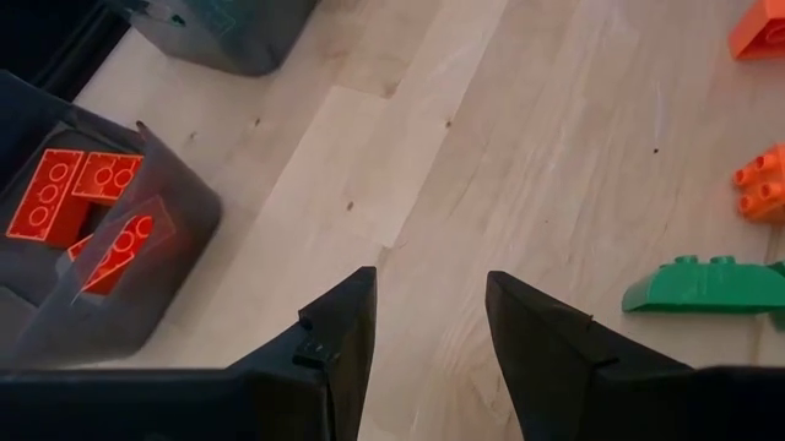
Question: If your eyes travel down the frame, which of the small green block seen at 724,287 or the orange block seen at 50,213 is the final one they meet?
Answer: the small green block

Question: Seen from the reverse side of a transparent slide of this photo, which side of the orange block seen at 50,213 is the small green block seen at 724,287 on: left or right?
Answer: left

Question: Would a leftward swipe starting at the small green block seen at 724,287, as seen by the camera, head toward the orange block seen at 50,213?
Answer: yes

